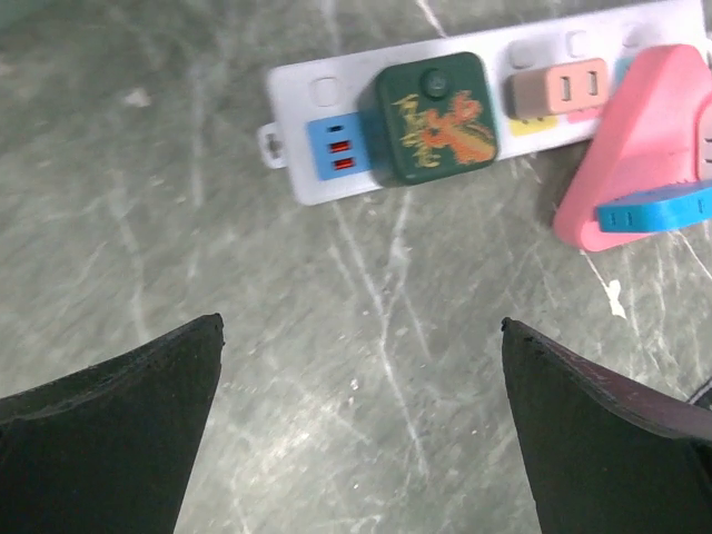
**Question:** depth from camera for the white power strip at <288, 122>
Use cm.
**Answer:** 27.3 cm.

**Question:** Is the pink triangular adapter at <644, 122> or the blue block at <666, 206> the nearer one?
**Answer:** The blue block.

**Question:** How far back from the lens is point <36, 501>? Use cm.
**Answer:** 7.1 cm.

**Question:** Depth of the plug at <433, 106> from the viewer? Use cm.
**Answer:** 22.9 cm.

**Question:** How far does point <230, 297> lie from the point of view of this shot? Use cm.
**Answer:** 30.9 cm.

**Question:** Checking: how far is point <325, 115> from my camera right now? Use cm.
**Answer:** 27.8 cm.

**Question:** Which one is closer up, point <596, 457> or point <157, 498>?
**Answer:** Point <596, 457>.

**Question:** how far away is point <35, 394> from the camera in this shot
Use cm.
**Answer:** 8.9 cm.

